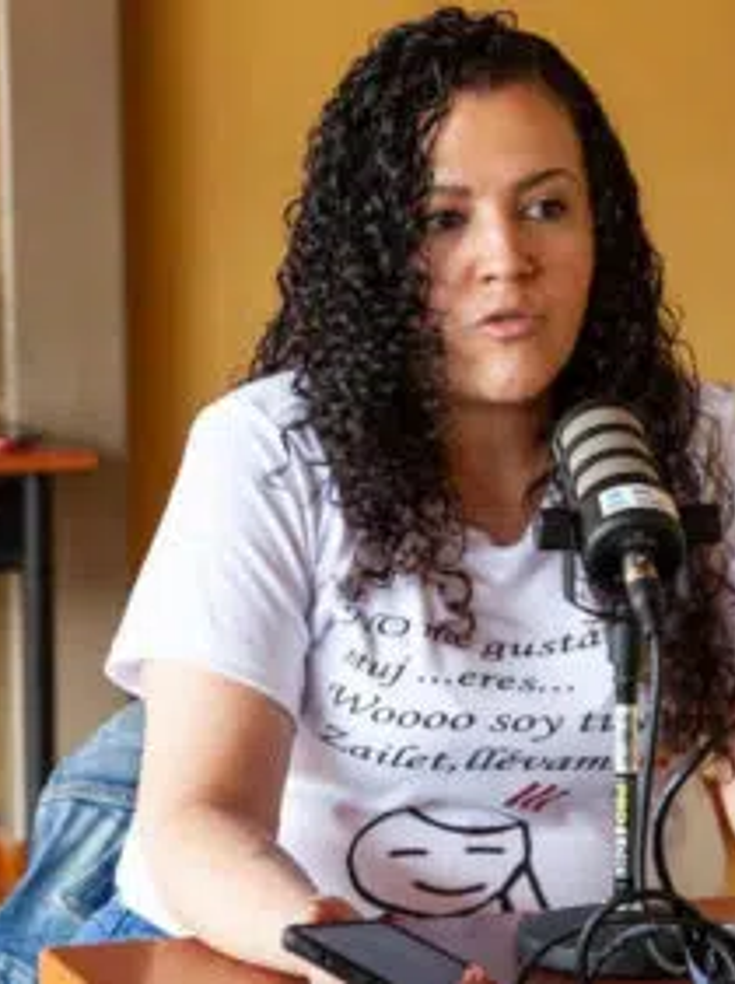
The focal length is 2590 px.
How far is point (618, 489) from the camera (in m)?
1.44
